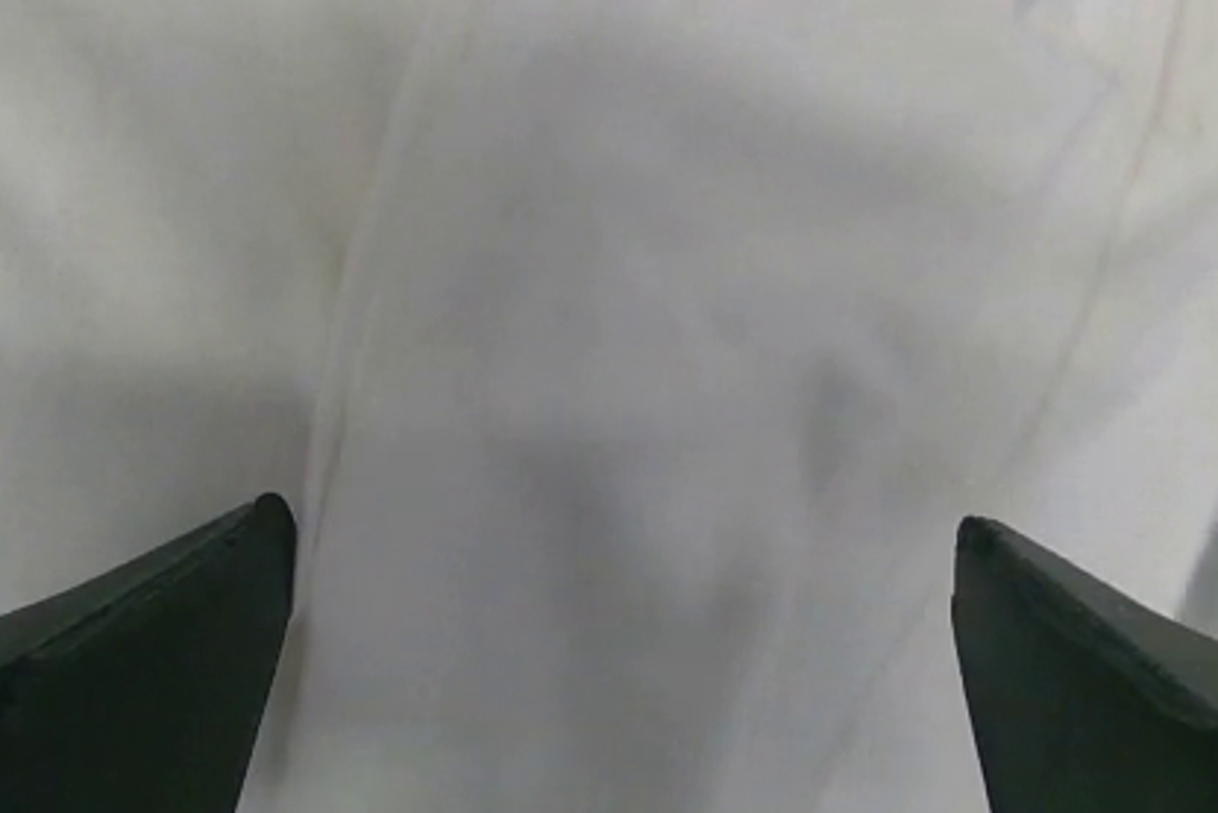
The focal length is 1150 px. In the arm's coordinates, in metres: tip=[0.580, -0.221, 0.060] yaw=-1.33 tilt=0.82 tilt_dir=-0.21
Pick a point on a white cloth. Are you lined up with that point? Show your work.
White cloth: at (653, 151)
Spot straight below the gripper: (532, 479)
Error right in the image ≈ 0.019 m
Error up in the image ≈ 0.051 m
Image right, in the arm's axes = (cos(yaw), sin(yaw)) = (cos(-1.33), sin(-1.33)) = (0.238, -0.971)
Image up, in the arm's axes = (-sin(yaw), cos(yaw)) = (0.971, 0.238)
Move = error right * image right + error up * image up = 0.019 * (0.238, -0.971) + 0.051 * (0.971, 0.238) = (0.054, -0.006) m
New position = tip + move = (0.580, -0.221) + (0.054, -0.006) = (0.634, -0.227) m
Distance to move = sqrt(0.054^2 + (-0.006)^2) = 0.054 m
Lined up (within 0.02 m)? 0.054 >= 0.02, so no
